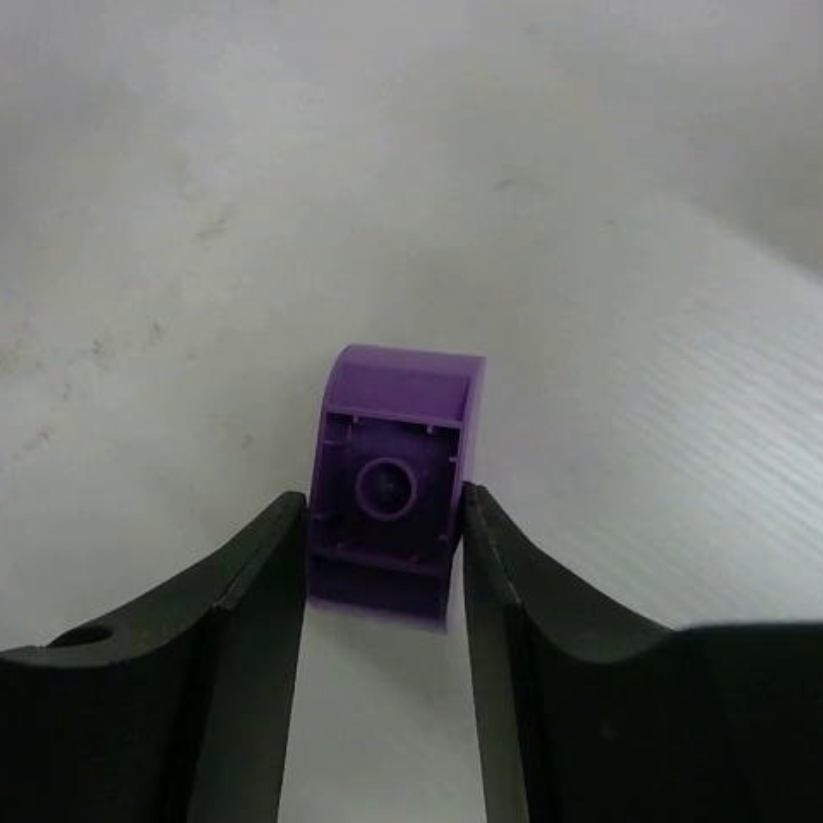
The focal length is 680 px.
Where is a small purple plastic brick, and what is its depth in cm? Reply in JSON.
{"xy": [396, 432], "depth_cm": 13.6}
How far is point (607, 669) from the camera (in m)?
0.042
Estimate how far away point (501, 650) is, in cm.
7.9
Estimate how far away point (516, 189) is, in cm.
18.2
